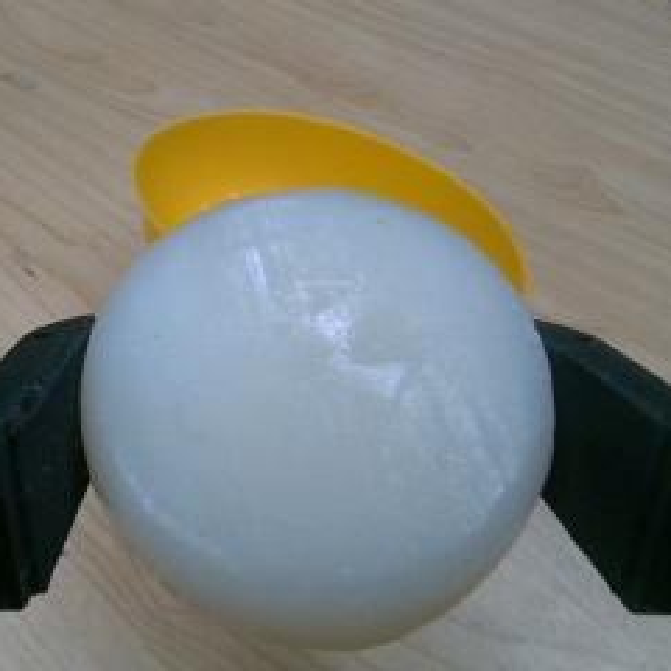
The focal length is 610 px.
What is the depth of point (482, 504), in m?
0.071
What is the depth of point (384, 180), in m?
0.199
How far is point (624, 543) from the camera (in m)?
0.073
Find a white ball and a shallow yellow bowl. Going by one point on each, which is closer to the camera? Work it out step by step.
White ball: pixel (317, 412), depth ≈ 7.3 cm
Shallow yellow bowl: pixel (219, 157), depth ≈ 21.2 cm
Compare the depths: 7.3 < 21.2
Answer: white ball
